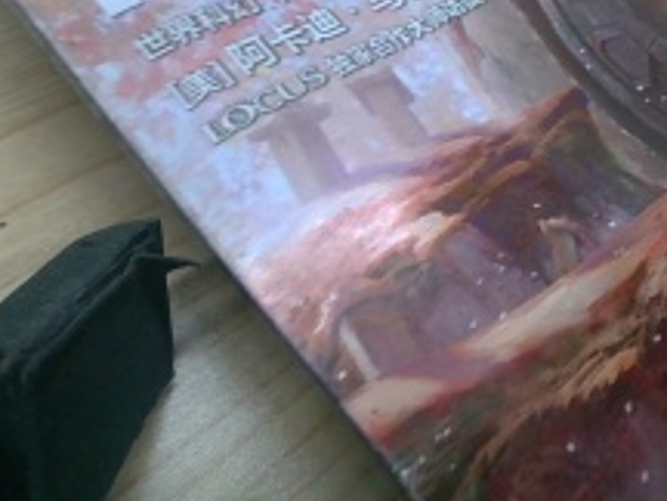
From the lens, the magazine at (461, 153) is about 10.1 cm away.
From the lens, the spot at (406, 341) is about 8.6 cm away.
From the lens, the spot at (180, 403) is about 10.2 cm away.
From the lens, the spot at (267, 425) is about 10.3 cm away.
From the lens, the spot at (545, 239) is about 9.7 cm away.
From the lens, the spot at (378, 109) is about 10.2 cm away.
